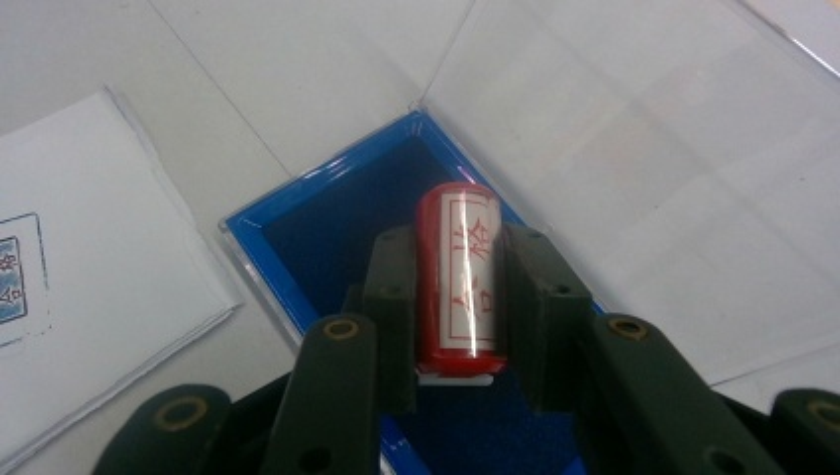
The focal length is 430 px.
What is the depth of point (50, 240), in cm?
14.5
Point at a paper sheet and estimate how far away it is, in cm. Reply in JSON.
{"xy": [117, 291], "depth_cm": 14.1}
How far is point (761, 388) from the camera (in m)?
0.153
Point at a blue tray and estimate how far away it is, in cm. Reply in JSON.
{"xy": [302, 234], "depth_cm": 14.1}
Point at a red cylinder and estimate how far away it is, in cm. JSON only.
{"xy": [458, 216], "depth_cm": 9.4}
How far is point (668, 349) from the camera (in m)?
0.067
